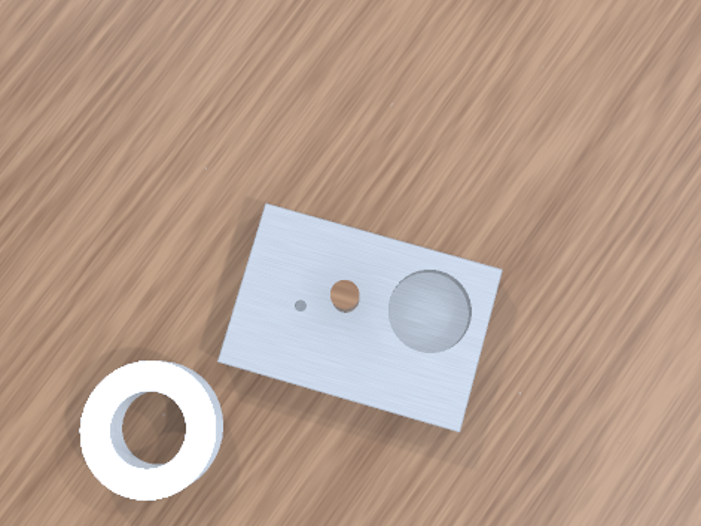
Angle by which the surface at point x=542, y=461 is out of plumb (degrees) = 90
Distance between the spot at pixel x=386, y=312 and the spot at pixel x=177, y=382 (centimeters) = 9.2
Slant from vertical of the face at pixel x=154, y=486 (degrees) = 90
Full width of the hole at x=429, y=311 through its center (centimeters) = 3.5
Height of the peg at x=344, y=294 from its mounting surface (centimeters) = 2.1
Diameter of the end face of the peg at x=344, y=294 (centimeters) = 1.2
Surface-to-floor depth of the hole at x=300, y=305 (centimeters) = 0.4
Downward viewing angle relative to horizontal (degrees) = 83
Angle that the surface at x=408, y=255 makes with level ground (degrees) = 0
